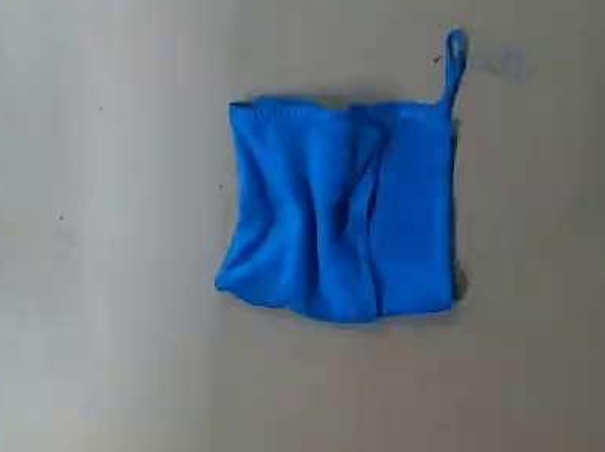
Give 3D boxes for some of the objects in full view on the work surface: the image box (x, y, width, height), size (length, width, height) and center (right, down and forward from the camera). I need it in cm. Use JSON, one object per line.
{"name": "blue cloth", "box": [215, 30, 253, 293], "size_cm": [18.5, 15.7, 3.1], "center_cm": [2.5, -2.7, 39.8]}

